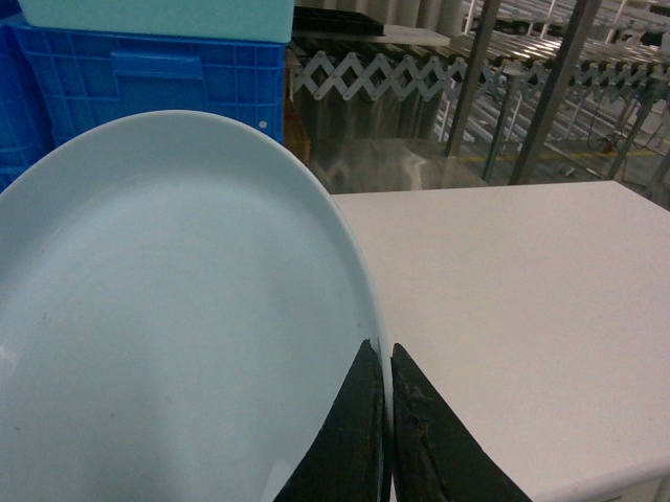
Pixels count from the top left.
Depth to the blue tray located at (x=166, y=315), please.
13.4 centimeters.

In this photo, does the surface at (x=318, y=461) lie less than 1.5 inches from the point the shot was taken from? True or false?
False.

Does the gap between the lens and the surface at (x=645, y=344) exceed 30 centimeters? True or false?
True.

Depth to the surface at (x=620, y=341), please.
49.9 centimeters.

